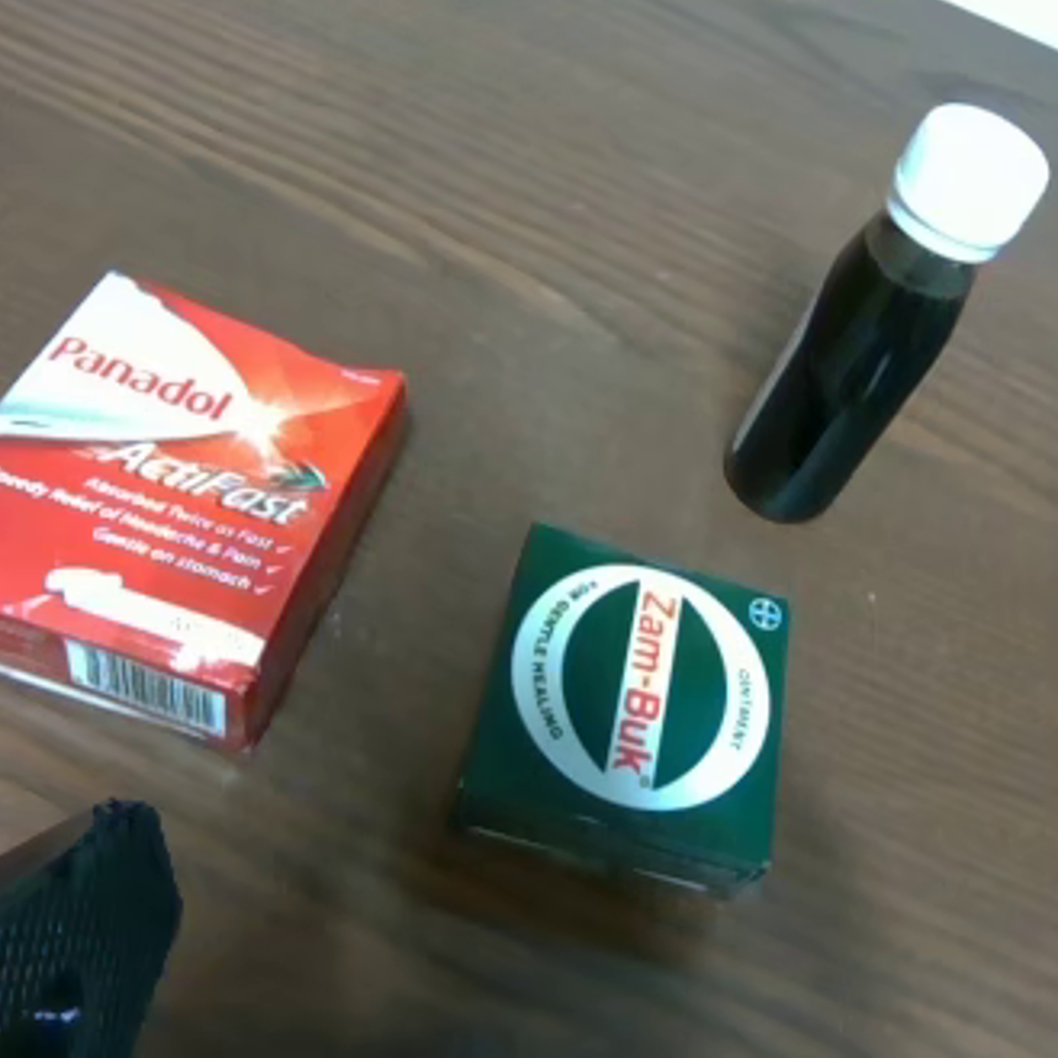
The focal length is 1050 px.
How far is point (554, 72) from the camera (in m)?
0.392
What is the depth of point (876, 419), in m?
0.258
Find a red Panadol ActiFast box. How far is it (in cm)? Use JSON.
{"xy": [107, 561], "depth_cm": 19.4}
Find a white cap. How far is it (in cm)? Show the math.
Pixel: (972, 168)
Endpoints: (924, 246), (1006, 122)
Size in the image = √((1006 - 924)² + (246 - 122)²) = 149 px
True size ≈ 3.2 cm
Distance from the camera = focal length · true size / size in the image = 1050 · 3.2 / 149 = 22.6 cm
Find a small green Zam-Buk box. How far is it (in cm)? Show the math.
Pixel: (628, 721)
Endpoints: (603, 866), (680, 571)
Size in the image = √((680 - 603)² + (866 - 571)²) = 305 px
True size ≈ 6.5 cm
Distance from the camera = focal length · true size / size in the image = 1050 · 6.5 / 305 = 22.4 cm
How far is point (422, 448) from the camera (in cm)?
26.8
